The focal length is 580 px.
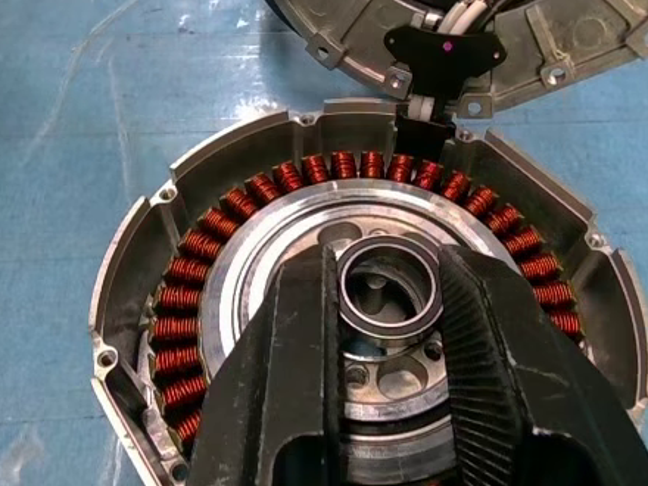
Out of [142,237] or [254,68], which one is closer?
[142,237]

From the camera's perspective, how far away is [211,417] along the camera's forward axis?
65 mm

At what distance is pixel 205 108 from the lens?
17.7 cm

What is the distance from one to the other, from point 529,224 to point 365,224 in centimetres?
3.9

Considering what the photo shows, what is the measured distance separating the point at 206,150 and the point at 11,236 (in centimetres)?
6.6

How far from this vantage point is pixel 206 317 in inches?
4.08

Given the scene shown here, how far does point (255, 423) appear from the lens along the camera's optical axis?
63 mm

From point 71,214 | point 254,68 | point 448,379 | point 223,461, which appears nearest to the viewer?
point 223,461

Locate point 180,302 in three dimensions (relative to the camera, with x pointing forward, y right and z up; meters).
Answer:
(0.109, -0.027, -0.011)

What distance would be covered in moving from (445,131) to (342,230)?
0.035 m

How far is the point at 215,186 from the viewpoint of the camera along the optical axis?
0.421 feet

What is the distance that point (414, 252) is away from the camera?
104 millimetres

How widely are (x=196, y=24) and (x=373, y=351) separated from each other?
147 mm

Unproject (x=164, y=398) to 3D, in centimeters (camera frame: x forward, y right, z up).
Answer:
(10.3, -2.8, -2.7)

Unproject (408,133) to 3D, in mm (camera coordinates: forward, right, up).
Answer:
(130, 19, 25)

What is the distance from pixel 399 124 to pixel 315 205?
0.100 ft

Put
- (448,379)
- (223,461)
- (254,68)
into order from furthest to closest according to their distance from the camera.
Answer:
1. (254,68)
2. (448,379)
3. (223,461)

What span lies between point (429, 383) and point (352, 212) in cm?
3.6

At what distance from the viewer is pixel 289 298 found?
0.266 ft

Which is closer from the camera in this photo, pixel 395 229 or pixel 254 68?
pixel 395 229

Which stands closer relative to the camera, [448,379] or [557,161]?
[448,379]

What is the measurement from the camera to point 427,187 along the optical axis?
0.413 feet

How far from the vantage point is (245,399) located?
6.6cm
